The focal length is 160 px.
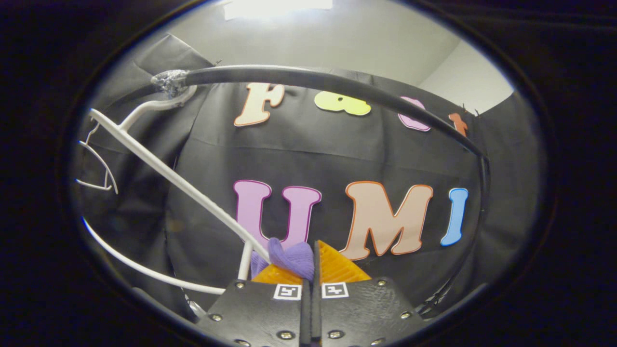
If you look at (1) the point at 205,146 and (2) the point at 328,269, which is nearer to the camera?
(2) the point at 328,269

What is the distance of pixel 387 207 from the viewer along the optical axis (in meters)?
0.427

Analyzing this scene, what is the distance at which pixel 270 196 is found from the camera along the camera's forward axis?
47.2cm

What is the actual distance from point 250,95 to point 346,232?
71.9 centimetres

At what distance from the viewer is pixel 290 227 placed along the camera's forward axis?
434 millimetres

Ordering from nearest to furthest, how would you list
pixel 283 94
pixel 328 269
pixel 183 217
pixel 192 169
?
pixel 328 269 < pixel 183 217 < pixel 192 169 < pixel 283 94

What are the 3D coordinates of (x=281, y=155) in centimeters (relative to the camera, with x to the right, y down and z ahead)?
(-9.1, -7.8, 48.9)

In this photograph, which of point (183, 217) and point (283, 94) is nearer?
point (183, 217)

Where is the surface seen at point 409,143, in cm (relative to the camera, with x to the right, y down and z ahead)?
(38.6, -14.8, 49.2)

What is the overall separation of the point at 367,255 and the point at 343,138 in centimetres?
44.9

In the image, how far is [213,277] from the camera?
1.392 feet

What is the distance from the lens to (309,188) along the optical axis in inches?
17.91

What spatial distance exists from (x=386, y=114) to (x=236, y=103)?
641mm

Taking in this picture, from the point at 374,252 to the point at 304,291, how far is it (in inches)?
18.35

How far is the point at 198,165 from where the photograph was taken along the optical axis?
1.611 feet

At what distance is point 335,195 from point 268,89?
1.902 feet

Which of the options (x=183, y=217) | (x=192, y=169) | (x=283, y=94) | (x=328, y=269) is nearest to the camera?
(x=328, y=269)

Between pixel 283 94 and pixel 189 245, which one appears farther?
pixel 283 94

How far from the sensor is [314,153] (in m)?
0.484

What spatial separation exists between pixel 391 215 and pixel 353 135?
1.074 feet

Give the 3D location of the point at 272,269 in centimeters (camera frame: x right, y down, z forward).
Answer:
(-2.6, 7.3, 8.8)

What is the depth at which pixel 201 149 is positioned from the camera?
19.95 inches

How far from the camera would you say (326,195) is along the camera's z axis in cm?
44.7
